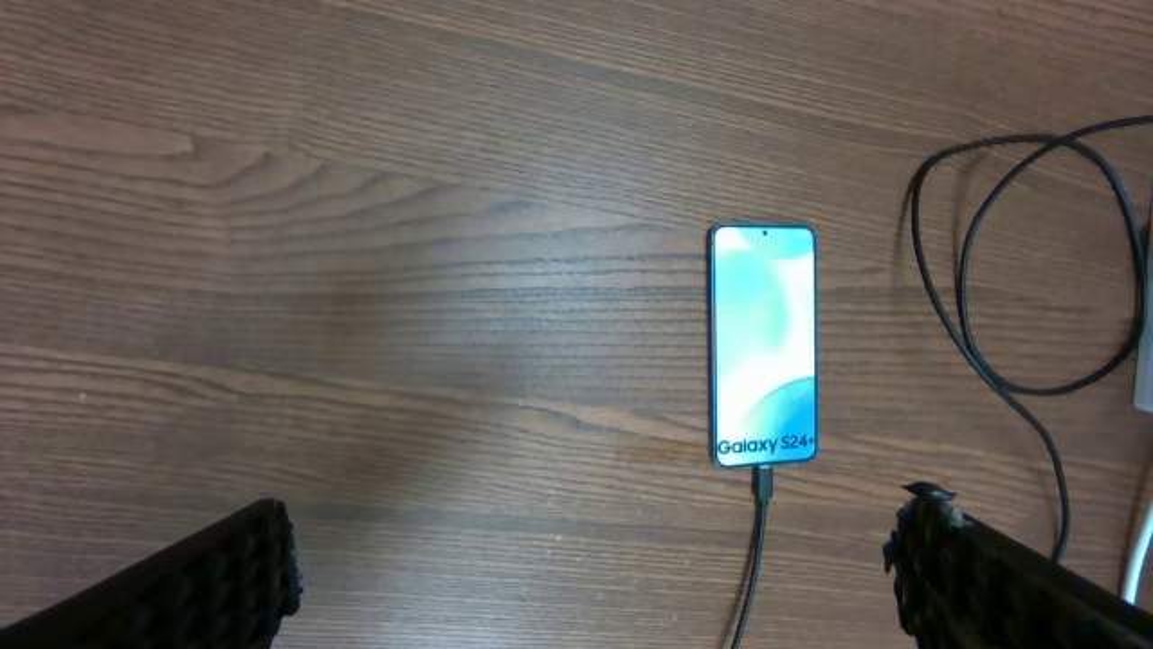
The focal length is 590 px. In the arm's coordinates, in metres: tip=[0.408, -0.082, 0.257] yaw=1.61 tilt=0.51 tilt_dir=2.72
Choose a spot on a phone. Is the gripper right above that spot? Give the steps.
Phone: pixel (762, 255)
Where the gripper would land: (469, 381)
Error right in the picture ≈ 0.187 m
Error up in the picture ≈ 0.082 m
Picture right, in the arm's axes = (cos(yaw), sin(yaw)) = (cos(1.61), sin(1.61)) = (-0.039, 0.999)
Picture up, in the arm's axes = (-sin(yaw), cos(yaw)) = (-0.999, -0.039)
Move = error right × picture right + error up × picture up = 0.187 × (-0.039, 0.999) + 0.082 × (-0.999, -0.039) = (-0.089, 0.184) m
New position = tip + move = (0.408, -0.082) + (-0.089, 0.184) = (0.319, 0.102) m
Distance to move = √((-0.089)² + 0.184²) = 0.204 m
Lined up (within 0.02 m)? 0.204 ≥ 0.02, so no
